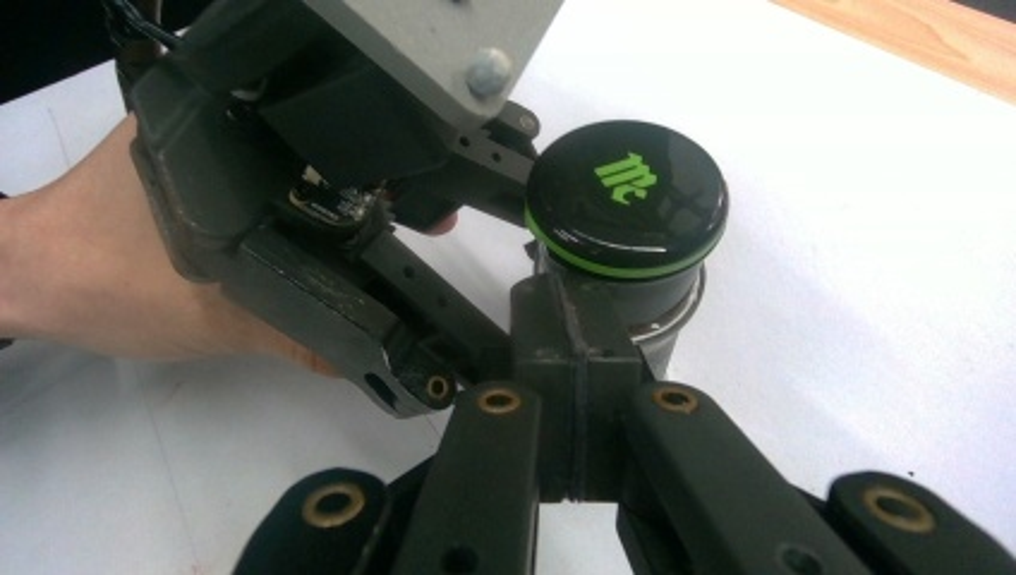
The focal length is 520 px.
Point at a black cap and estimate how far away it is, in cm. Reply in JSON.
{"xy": [626, 195], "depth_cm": 10.3}
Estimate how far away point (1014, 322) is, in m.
0.189
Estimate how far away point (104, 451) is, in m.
0.204
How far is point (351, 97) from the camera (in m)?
0.065
